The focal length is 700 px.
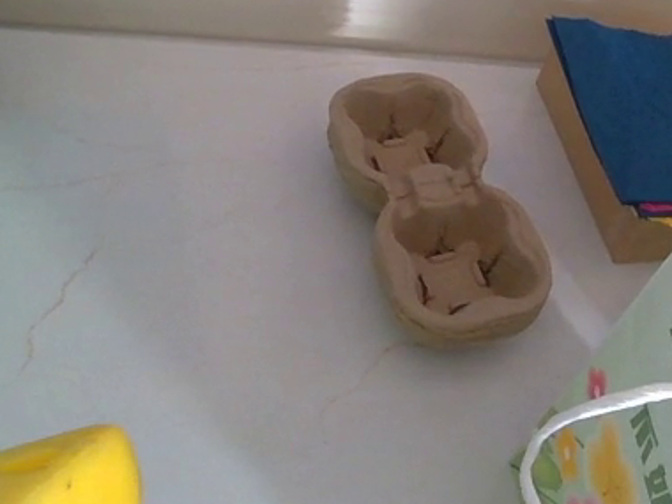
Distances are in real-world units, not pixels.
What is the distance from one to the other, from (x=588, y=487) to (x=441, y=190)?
21.6 cm

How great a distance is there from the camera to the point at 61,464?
85 millimetres

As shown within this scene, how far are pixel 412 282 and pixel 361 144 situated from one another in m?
0.114

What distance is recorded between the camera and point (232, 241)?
0.508 m

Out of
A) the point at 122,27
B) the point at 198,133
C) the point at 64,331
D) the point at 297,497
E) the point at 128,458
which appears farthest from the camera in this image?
the point at 122,27

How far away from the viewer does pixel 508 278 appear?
45.3cm

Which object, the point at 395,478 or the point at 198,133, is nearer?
the point at 395,478

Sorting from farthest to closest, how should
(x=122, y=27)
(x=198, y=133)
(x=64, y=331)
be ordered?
(x=122, y=27), (x=198, y=133), (x=64, y=331)

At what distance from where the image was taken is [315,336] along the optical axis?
47.2 cm

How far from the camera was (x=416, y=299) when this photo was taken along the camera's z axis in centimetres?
41.8

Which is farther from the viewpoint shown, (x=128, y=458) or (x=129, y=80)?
(x=129, y=80)

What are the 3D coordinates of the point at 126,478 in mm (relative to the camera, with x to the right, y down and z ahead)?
(-28, 30, 99)

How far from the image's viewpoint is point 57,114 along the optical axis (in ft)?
1.844

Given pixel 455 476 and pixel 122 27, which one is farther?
pixel 122 27

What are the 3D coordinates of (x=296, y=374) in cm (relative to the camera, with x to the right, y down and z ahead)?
(-2.4, 7.7, 45.7)

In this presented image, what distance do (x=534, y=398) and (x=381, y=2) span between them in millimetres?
376

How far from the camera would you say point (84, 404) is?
43.8 cm

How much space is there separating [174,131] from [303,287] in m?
0.174

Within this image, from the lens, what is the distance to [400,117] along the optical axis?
527 mm

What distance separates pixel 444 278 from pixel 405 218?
50 millimetres

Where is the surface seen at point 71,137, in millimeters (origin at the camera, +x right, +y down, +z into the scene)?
(-200, -89, 551)

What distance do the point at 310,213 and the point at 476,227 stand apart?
128 millimetres

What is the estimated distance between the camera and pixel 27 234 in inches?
19.68
